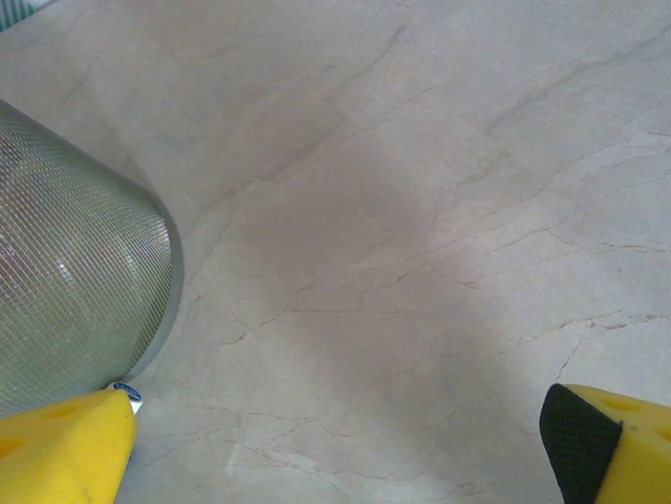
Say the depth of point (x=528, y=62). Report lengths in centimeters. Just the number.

32.2

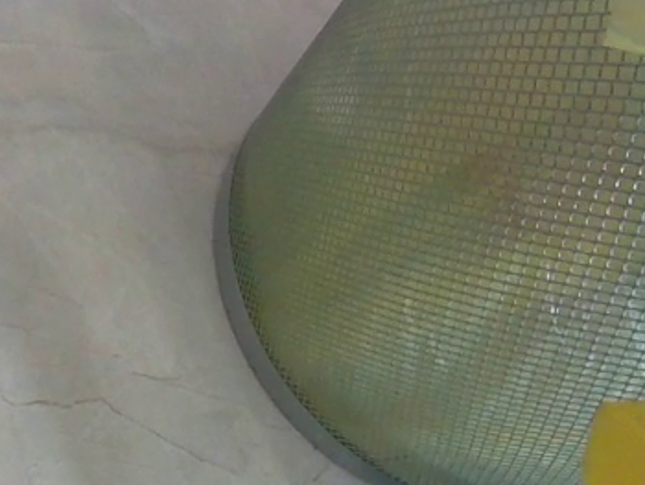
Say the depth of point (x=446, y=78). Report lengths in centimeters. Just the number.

19.4

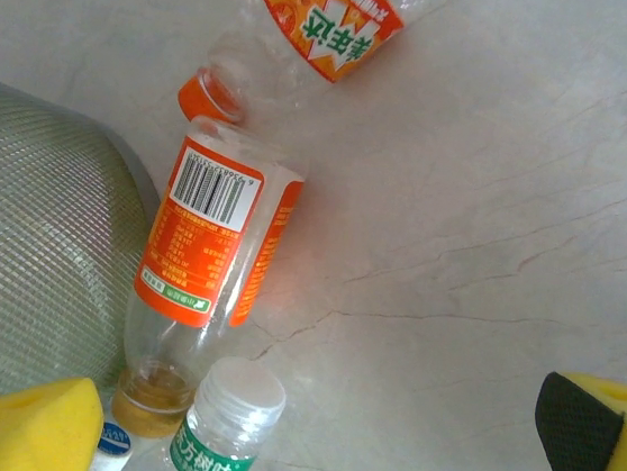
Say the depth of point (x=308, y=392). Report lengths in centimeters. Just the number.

23.1

